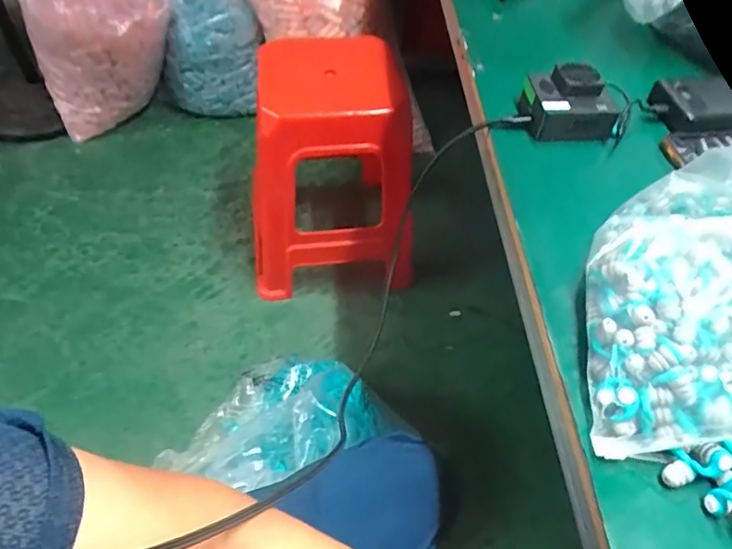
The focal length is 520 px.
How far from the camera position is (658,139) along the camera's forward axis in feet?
1.706

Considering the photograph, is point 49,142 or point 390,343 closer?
point 390,343

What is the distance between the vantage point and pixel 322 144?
0.945 meters

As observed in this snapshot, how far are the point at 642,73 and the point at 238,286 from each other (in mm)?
961

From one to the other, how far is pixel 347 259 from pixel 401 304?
0.161m

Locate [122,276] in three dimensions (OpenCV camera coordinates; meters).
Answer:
(-0.629, 0.006, 1.354)

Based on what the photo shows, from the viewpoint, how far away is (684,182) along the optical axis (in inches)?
15.59

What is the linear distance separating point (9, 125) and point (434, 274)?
185.0 centimetres

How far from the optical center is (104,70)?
4.922 feet

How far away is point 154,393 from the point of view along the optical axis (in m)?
1.091

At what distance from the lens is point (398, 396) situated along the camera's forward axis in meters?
1.139

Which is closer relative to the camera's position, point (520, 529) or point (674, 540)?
point (674, 540)

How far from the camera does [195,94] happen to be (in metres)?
1.501

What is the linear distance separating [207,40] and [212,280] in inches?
21.79

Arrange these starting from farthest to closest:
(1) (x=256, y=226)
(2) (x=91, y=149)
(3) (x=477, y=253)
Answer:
(2) (x=91, y=149)
(3) (x=477, y=253)
(1) (x=256, y=226)

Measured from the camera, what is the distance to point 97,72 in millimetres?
1529

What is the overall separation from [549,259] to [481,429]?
76.3 centimetres

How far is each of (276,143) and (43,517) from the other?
29.04 inches

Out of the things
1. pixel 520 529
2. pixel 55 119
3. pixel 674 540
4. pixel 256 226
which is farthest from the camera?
pixel 55 119

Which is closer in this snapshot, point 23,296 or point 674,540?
point 674,540

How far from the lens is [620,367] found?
0.333 metres

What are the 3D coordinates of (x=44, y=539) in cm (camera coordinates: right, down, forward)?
(-12.0, 9.9, 19.6)

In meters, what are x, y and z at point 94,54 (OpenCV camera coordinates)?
(-0.736, -0.598, 1.421)
